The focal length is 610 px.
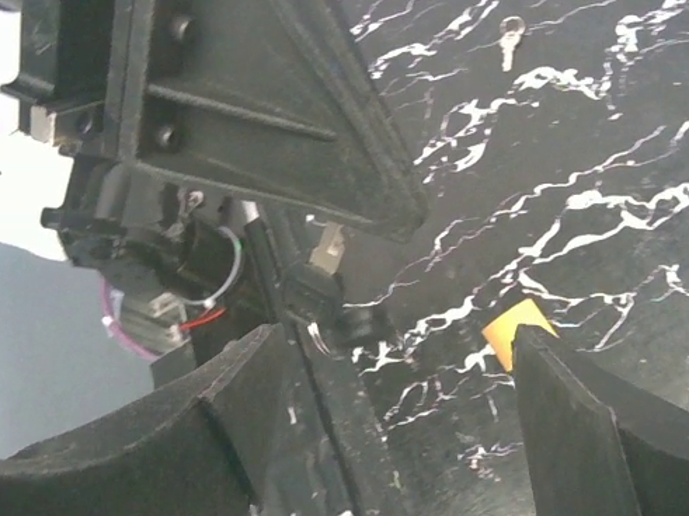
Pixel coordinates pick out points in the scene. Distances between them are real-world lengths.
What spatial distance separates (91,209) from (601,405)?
0.344 m

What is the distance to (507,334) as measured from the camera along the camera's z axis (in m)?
0.357

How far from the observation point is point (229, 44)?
159 mm

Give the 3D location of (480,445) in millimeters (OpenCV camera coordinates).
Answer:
(81, 111, 356)

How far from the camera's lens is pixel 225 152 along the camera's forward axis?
0.575ft

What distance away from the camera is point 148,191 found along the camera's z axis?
38.8 cm

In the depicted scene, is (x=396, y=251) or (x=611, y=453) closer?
(x=611, y=453)

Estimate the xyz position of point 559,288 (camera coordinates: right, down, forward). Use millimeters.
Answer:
(134, 19, 367)

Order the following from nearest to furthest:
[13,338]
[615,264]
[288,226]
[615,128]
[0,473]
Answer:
[0,473], [615,264], [615,128], [288,226], [13,338]

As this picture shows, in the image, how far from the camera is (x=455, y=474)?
1.170 feet

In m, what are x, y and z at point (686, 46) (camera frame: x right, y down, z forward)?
(0.229, -0.141, 0.383)

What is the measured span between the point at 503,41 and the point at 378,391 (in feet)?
0.907

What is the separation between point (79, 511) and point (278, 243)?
1.412 feet

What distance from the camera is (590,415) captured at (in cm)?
8.5

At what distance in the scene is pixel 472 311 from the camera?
0.388 metres

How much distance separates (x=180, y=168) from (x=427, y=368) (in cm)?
25.6

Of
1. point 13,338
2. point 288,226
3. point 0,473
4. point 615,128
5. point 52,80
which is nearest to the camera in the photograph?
point 0,473

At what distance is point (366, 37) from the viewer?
0.521m

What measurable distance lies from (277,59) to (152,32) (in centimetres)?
3.0

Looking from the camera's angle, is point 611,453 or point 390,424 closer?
point 611,453

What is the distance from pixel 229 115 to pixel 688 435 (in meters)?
0.131

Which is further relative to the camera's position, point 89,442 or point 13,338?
point 13,338

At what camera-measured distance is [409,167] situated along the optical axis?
6.75 inches
